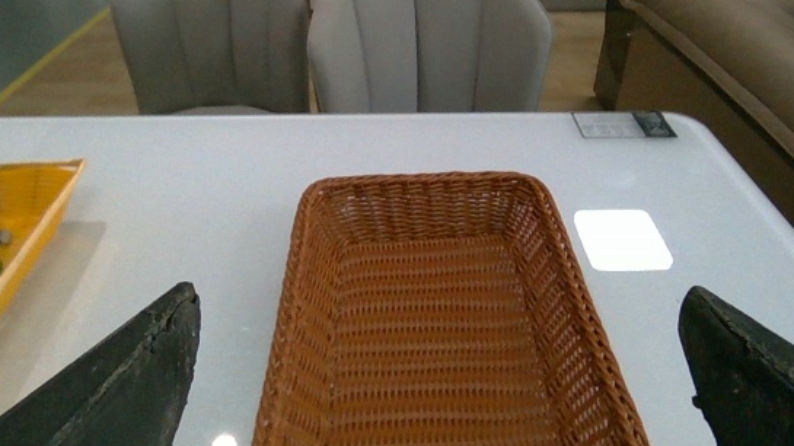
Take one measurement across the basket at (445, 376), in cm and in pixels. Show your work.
Physical size ≈ 24.4 cm
Edge pixels: (273, 343), (608, 343)
Size in pixels = 608 − 273 = 335 px
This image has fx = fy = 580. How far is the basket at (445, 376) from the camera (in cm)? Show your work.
Depth = focal length × physical size ÷ size in pixels = 580 × 24.4 ÷ 335 = 42.2 cm
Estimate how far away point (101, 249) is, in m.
0.615
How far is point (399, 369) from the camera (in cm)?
47.1
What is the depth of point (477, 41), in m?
1.095
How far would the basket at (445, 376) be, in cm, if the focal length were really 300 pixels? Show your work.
Depth = focal length × physical size ÷ size in pixels = 300 × 24.4 ÷ 335 = 21.9 cm
